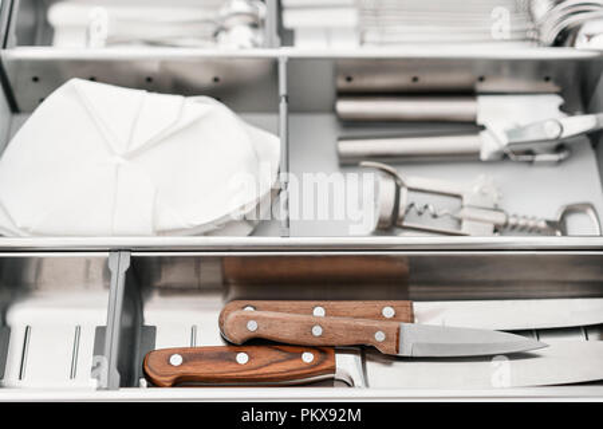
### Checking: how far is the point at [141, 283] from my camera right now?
0.703 m.

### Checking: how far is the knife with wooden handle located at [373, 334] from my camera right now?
0.669 m.

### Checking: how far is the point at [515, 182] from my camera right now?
0.759 m.

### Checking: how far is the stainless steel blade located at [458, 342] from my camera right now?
0.666 m.

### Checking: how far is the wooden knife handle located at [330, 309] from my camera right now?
0.685 m.

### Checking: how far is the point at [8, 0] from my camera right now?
0.751 m.

